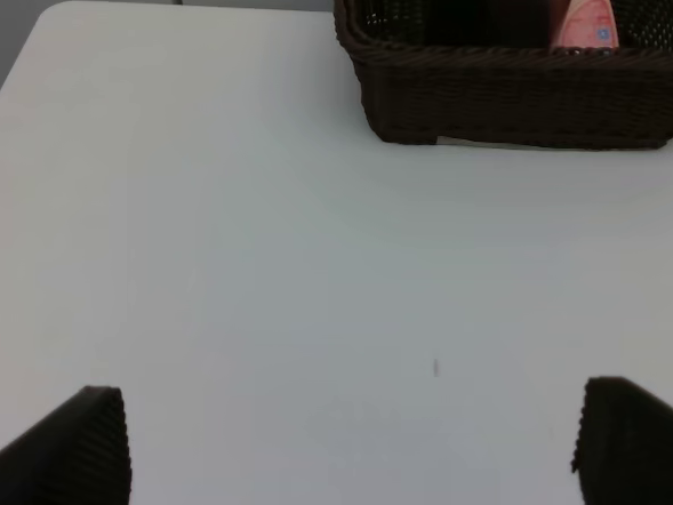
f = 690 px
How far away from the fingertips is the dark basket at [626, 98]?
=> 17.1 in
